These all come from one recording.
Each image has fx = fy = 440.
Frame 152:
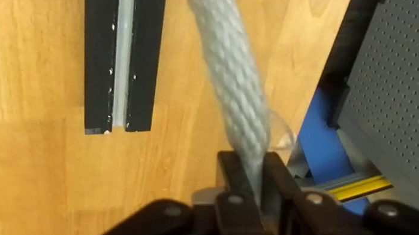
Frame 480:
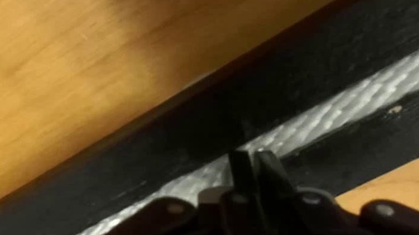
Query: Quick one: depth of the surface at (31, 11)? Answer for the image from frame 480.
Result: roughly 19.8 cm
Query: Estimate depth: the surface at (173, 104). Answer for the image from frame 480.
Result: roughly 16.5 cm
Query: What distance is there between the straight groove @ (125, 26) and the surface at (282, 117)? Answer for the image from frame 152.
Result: roughly 26.6 cm
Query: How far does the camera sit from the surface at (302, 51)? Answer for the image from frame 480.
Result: roughly 15.6 cm
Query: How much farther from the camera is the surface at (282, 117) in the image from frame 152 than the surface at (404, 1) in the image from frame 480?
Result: 42.5 cm
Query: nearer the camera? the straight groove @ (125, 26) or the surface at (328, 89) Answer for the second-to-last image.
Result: the straight groove @ (125, 26)
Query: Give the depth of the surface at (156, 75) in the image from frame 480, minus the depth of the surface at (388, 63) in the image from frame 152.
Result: -98.4 cm
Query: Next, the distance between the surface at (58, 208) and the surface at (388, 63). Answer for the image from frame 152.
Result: roughly 95.7 cm
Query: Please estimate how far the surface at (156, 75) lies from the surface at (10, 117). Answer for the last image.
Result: roughly 7.9 cm
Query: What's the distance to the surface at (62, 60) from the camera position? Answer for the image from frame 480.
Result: roughly 20.8 cm
